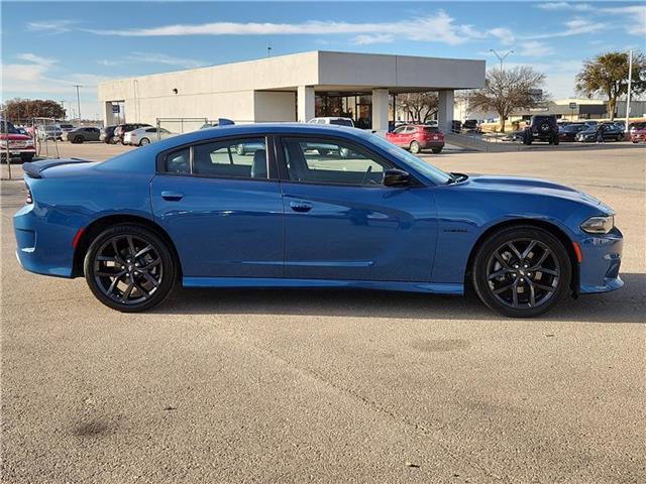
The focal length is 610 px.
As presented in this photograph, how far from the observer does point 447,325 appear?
4.85 m

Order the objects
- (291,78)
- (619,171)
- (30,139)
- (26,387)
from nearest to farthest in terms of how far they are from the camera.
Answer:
(26,387), (619,171), (30,139), (291,78)

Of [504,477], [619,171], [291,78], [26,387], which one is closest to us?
[504,477]

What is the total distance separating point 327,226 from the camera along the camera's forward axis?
492cm

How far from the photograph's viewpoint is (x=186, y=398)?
3.57 m

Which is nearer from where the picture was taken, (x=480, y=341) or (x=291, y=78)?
(x=480, y=341)

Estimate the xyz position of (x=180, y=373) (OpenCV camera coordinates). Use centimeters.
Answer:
(-93, 85, 393)

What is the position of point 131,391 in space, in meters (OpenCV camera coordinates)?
(-1.16, 0.91, 3.68)

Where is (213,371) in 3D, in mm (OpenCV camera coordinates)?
(-716, 848, 3967)

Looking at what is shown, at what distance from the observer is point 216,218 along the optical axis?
4.98 meters

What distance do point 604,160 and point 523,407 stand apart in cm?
2636

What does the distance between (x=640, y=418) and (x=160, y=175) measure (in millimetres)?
3882

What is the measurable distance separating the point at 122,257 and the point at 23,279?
186 centimetres

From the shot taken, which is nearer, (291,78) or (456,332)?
(456,332)

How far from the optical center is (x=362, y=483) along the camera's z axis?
2.71m

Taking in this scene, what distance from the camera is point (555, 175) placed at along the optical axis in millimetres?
19094

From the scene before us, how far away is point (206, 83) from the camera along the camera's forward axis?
50.7 meters

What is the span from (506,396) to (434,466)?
933 millimetres

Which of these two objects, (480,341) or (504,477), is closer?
(504,477)

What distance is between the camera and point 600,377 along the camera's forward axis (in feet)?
12.6

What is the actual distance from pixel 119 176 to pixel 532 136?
42.1m

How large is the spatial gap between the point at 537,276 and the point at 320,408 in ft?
8.08

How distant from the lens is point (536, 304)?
16.3 ft
